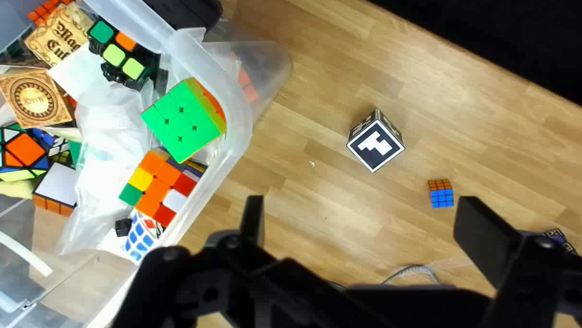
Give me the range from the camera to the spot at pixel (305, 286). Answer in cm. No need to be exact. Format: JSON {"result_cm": 9}
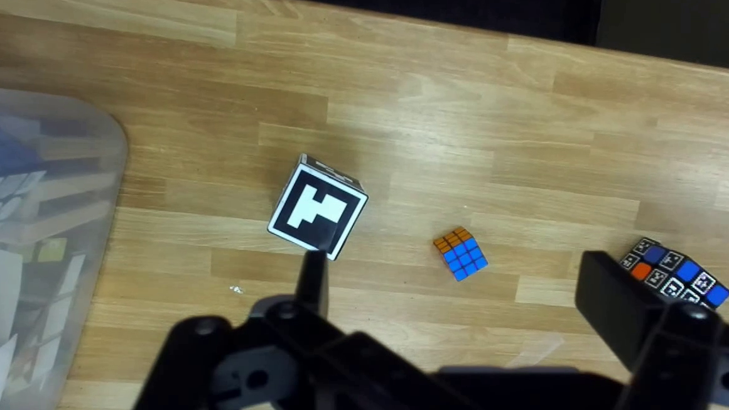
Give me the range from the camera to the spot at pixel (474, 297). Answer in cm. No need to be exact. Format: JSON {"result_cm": 42}
